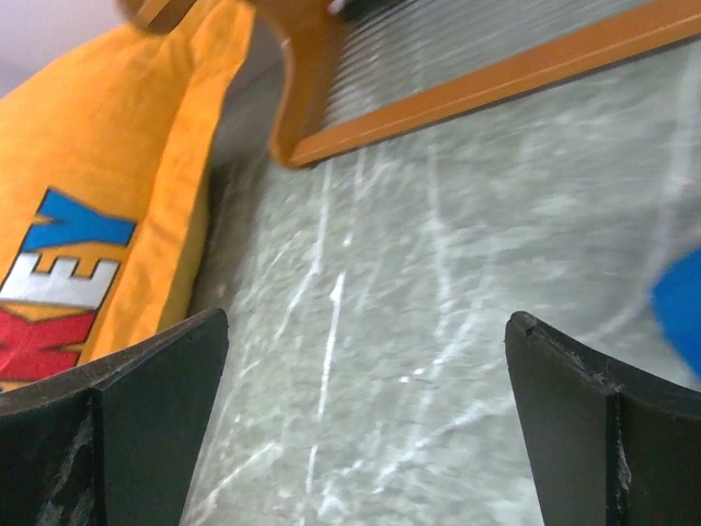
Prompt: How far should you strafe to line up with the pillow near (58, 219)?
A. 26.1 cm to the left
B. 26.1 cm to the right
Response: A.

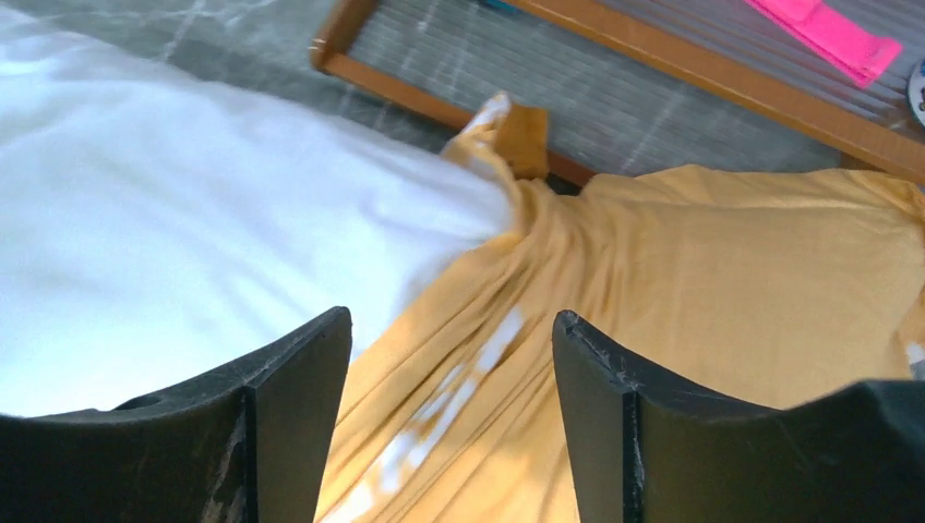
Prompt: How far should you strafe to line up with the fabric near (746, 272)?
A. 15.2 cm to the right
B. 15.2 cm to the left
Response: A.

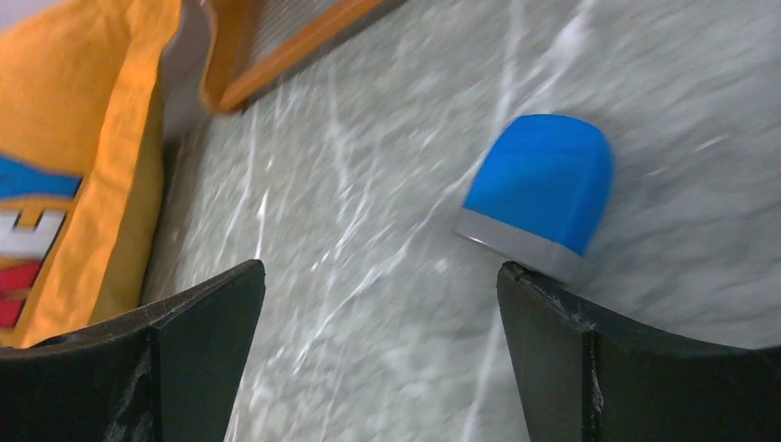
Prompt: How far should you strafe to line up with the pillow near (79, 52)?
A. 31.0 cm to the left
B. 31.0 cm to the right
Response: A.

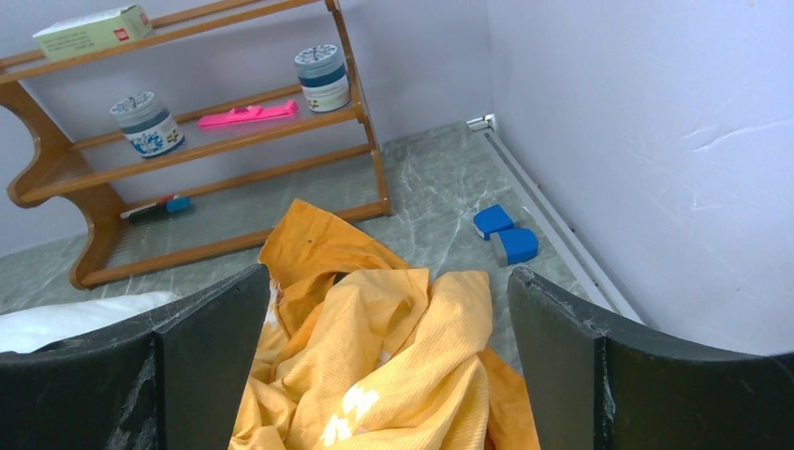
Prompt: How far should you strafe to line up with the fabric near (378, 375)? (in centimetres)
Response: 1.4 cm to the left

